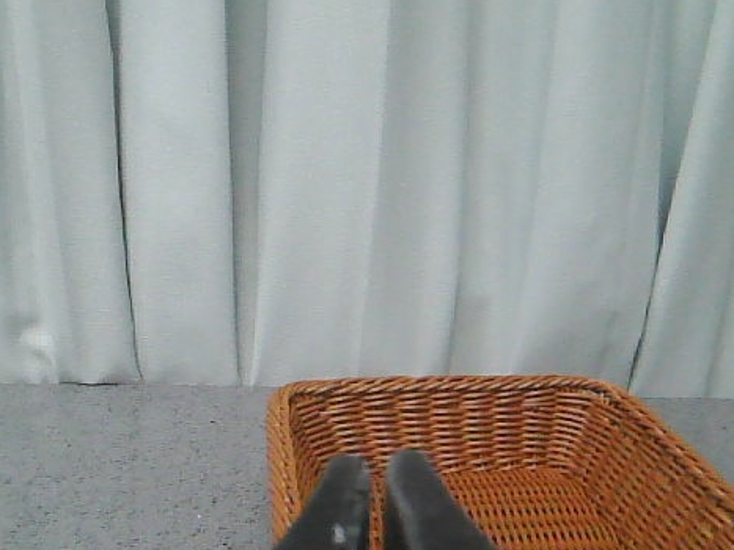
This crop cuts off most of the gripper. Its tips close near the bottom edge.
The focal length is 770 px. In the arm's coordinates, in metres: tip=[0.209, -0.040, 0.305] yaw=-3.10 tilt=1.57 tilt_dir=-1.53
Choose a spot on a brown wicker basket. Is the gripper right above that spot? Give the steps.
Brown wicker basket: at (626, 453)
Where the gripper would land: below the picture
Gap right in the picture ≈ 0.180 m
Gap up in the picture ≈ 0.330 m
Picture right, in the arm's axes = (cos(yaw), sin(yaw)) = (cos(-3.10), sin(-3.10)) = (-0.999, -0.042)
Picture up, in the arm's axes = (-sin(yaw), cos(yaw)) = (0.042, -0.999)
Move = gap right * picture right + gap up * picture up = 0.180 * (-0.999, -0.042) + 0.330 * (0.042, -0.999) = (-0.166, -0.337) m
Goal = tip + move = (0.209, -0.040) + (-0.166, -0.337) = (0.043, -0.377) m
Length of the move = sqrt((-0.166)^2 + (-0.337)^2) = 0.376 m
Lined up (within 0.02 m)? 0.376 >= 0.02, so no
